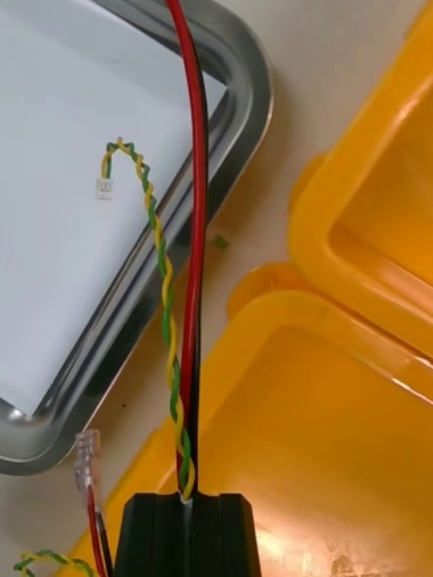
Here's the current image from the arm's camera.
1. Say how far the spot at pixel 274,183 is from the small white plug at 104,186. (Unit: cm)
8.4
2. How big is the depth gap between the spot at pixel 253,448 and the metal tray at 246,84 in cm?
8.5
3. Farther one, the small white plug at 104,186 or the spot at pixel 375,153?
small white plug at 104,186
